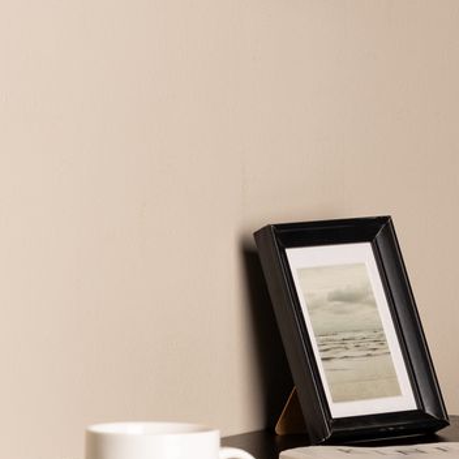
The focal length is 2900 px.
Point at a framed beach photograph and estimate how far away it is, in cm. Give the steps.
Position in the image: (350, 330)
Edge pixels: (310, 221), (395, 437)
Size in pixels = √((395 − 310)² + (437 − 221)²) = 232 px
Physical size ≈ 18.5 cm
Distance = focal length × physical size / size in pixels = 2900 × 18.5 / 232 = 231.2 cm
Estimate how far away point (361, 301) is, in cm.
233.8
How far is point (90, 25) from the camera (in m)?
2.157
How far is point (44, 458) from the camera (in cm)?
212.5
